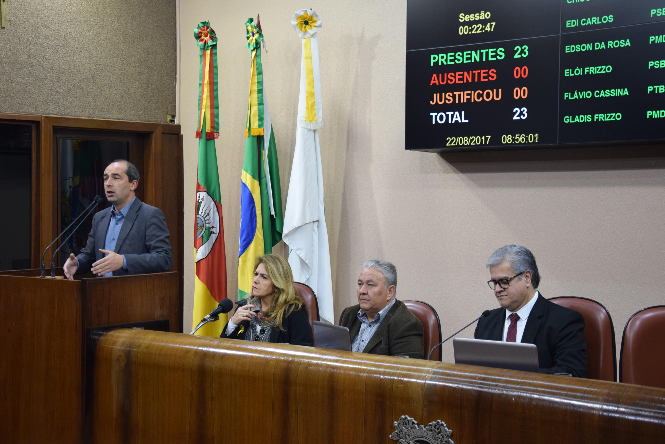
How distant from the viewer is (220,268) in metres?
4.29

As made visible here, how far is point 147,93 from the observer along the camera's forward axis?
4.81 metres

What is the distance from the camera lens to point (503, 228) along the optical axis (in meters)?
3.55

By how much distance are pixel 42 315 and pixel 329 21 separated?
2821 millimetres

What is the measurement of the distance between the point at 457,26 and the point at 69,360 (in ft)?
8.28

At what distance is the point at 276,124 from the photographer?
445cm

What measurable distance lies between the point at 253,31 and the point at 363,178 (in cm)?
118

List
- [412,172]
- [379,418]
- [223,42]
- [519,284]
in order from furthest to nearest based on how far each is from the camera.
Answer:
[223,42], [412,172], [519,284], [379,418]

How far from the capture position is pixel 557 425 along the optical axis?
142 centimetres

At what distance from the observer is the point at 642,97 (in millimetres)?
2930

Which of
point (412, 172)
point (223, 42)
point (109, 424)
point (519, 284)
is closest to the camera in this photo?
point (109, 424)

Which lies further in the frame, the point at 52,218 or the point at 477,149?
the point at 52,218

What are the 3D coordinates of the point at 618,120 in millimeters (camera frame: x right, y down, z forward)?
(1336, -473, 2990)

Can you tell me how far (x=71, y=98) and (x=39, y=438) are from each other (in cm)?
291

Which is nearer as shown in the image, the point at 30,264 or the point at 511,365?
the point at 511,365

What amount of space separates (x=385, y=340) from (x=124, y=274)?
1158 mm

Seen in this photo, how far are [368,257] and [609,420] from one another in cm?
271

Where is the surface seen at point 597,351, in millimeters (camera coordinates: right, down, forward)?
(1002, 489, 2416)

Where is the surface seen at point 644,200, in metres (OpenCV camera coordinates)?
(1.54, -0.11, 3.16)

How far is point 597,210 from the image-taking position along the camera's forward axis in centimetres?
328

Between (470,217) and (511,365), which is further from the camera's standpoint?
(470,217)

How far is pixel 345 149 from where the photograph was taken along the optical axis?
4.13 metres

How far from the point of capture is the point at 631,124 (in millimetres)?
2961
